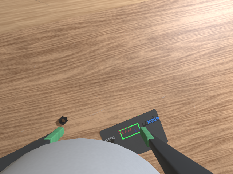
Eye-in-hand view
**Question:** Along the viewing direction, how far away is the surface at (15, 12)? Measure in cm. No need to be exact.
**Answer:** About 17 cm

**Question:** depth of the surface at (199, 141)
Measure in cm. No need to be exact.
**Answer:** About 20 cm

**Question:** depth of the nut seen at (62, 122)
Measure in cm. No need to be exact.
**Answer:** About 18 cm

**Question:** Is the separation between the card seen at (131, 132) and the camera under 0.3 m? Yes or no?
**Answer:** Yes

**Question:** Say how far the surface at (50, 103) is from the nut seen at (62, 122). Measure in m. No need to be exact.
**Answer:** About 0.03 m

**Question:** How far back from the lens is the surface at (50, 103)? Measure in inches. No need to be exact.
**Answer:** About 7 in

